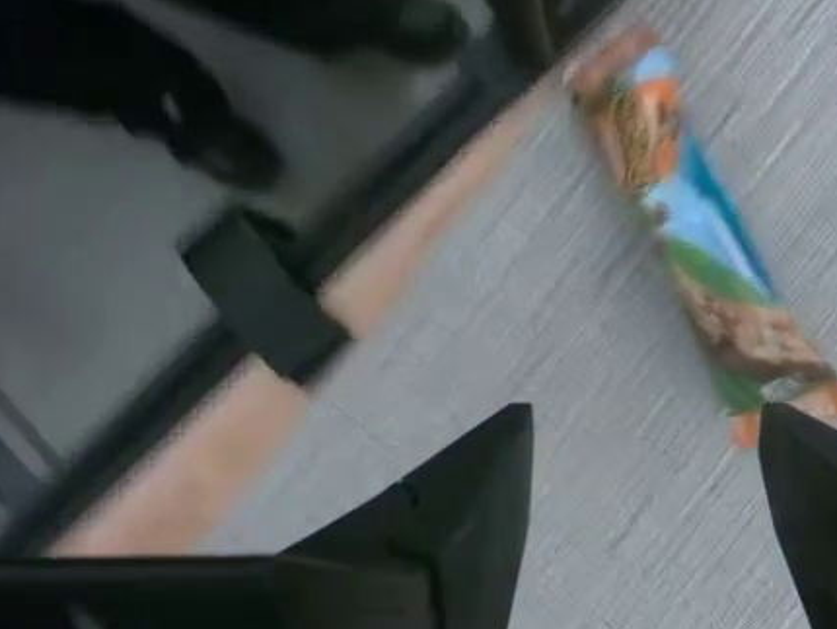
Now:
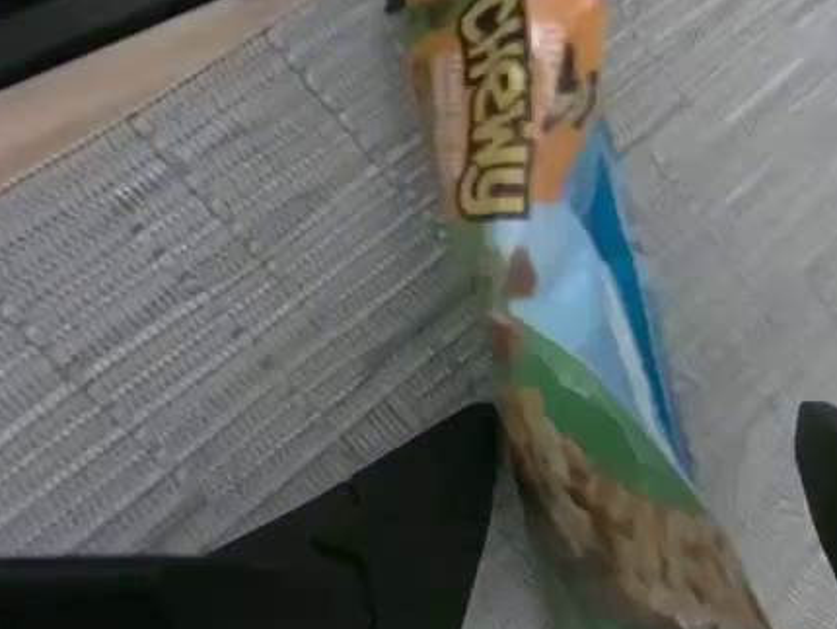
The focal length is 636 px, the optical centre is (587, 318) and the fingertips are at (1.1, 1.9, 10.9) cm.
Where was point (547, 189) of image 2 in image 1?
[666, 171]
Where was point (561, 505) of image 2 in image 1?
[702, 314]
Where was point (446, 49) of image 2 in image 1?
[604, 121]
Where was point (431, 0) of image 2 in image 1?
[592, 99]
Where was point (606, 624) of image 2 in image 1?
[741, 377]
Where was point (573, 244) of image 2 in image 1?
[686, 193]
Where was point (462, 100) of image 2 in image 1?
[616, 140]
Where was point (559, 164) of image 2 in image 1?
[669, 158]
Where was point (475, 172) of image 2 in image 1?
[628, 172]
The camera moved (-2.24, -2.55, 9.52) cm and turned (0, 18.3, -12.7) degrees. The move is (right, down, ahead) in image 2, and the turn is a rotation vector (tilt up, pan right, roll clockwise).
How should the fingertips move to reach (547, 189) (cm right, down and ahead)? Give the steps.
Same point in image 1: (666, 171)
Lens distortion: small
Corrected for the turn = (666, 171) rotated by (0, -18.3, 12.7) degrees = (493, 169)
Disparity in x = 493 - 547 = -54 px
Pixels from centre = 493 - 587 = -94 px
Depth = (focal length * move right - pixels from centre * move ahead) / disparity = (636 * (-2.24) - (-94) * 9.52) / (-54) = (-1424.64 - (-894.88)) / (-54) = -529.76 / (-54) = 9.8 cm
Right of the camera = (x - centre x) * depth / focal length = (547 - 587) * 9.8 / 636 = -0.6 cm
Down from the camera = (y - centre y) * depth / focal length = (189 - 318) * 9.8 / 636 = -2.0 cm
From the fingertips = (right, down, depth) - fingertips = (-0.6, -2.0, 9.8) - (1.1, 1.9, 10.9) = (-1.7, -3.9, -1.1) cm
Between the fingers? no
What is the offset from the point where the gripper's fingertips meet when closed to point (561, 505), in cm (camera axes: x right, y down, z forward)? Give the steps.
Same point in image 1: (702, 314)
Lens distortion: small
Corrected for the turn = (702, 314) rotated by (0, -18.3, 12.7) degrees = (497, 317)
Disparity in y = 317 - 505 = -188 px
Pixels from centre = 317 - 318 = -1 px
Depth = (focal length * move down - pixels from centre * move ahead) / disparity = (636 * (-2.55) - (-1) * 9.52) / (-188) = (-1621.8 - (-9.52)) / (-188) = -1612.28 / (-188) = 8.6 cm
Right of the camera = (x - centre x) * depth / focal length = (561 - 587) * 8.6 / 636 = -0.4 cm
Down from the camera = (y - centre y) * depth / focal length = (505 - 318) * 8.6 / 636 = 2.5 cm
From the fingertips = (right, down, depth) - fingertips = (-0.4, 2.5, 8.6) - (1.1, 1.9, 10.9) = (-1.5, 0.6, -2.3) cm
Between the fingers? yes
